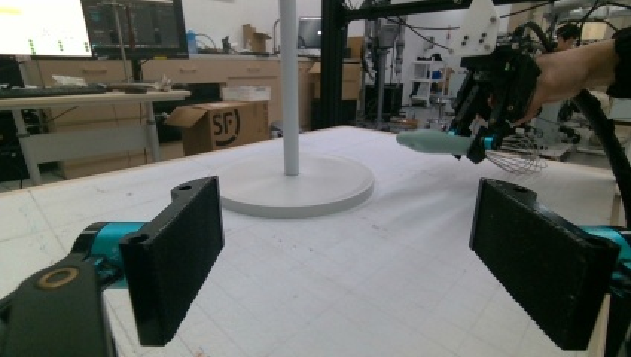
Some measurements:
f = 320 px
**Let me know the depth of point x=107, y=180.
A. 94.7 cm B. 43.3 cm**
B. 43.3 cm

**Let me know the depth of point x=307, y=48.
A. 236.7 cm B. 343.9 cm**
B. 343.9 cm

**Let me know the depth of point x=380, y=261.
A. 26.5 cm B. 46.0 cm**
A. 26.5 cm

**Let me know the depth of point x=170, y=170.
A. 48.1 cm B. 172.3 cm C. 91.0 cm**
A. 48.1 cm

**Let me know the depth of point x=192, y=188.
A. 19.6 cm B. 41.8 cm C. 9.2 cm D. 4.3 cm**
C. 9.2 cm

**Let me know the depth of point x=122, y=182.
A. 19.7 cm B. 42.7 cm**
B. 42.7 cm

